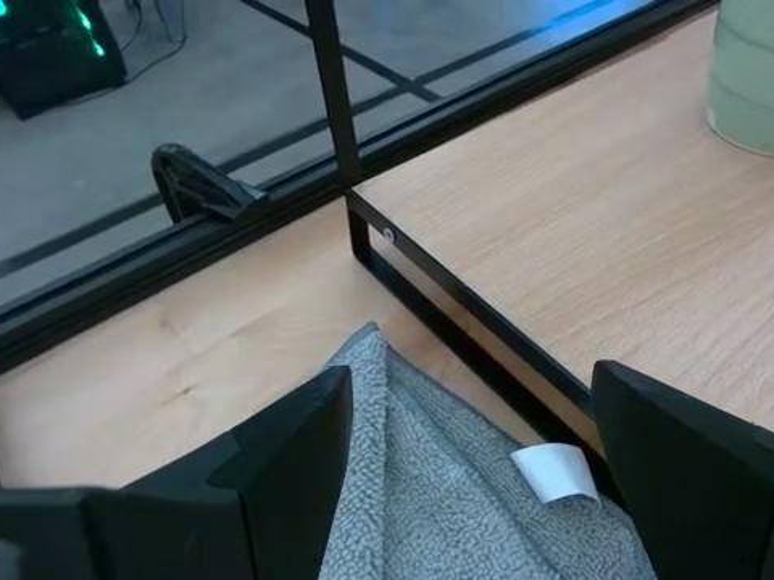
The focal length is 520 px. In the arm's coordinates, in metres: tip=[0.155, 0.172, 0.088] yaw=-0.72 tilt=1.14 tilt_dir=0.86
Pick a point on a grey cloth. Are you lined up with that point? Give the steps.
Grey cloth: at (442, 516)
Going straight down, the gripper lands at: (458, 532)
Gap right in the picture ≈ -0.005 m
Gap up in the picture ≈ 0.005 m
Picture right, in the arm's axes = (cos(yaw), sin(yaw)) = (cos(-0.72), sin(-0.72)) = (0.752, -0.659)
Picture up, in the arm's axes = (-sin(yaw), cos(yaw)) = (0.659, 0.752)
Move = gap right * picture right + gap up * picture up = -0.005 * (0.752, -0.659) + 0.005 * (0.659, 0.752) = (0.000, 0.007) m
Goal = tip + move = (0.155, 0.172) + (0.000, 0.007) = (0.155, 0.179) m
Length of the move = sqrt(0.000^2 + 0.007^2) = 0.007 m
Lined up (within 0.02 m)? 0.007 < 0.02, so yes
